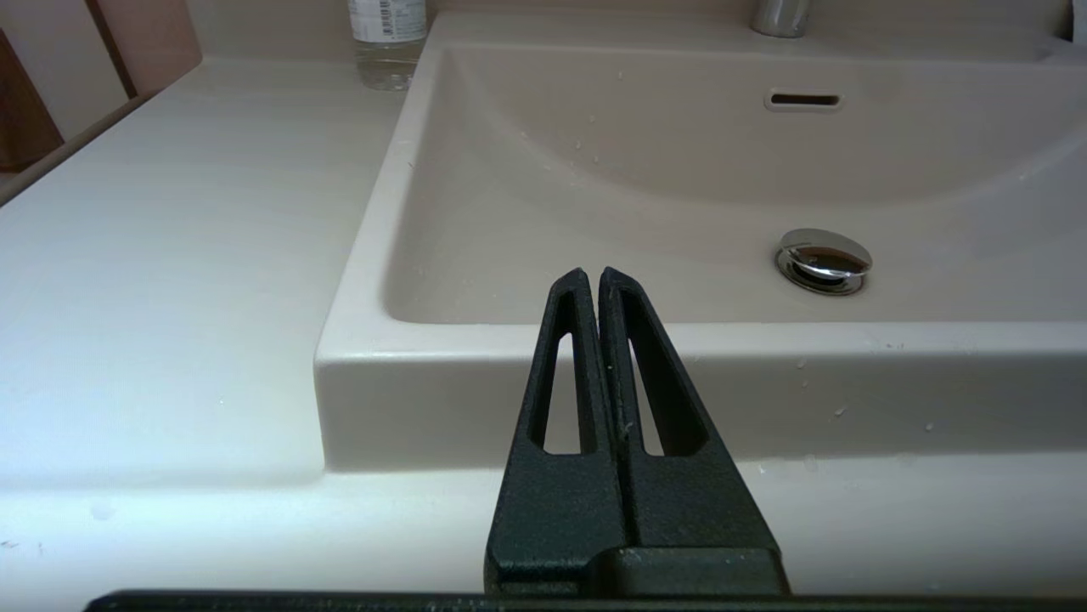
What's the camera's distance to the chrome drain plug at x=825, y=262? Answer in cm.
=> The chrome drain plug at x=825, y=262 sits about 42.5 cm away.
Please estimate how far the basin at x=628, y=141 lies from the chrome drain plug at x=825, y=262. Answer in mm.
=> Around 187 mm, point to point.
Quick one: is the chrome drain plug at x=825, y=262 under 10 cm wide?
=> yes
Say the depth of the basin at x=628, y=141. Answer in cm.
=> Roughly 47.5 cm from the viewpoint.
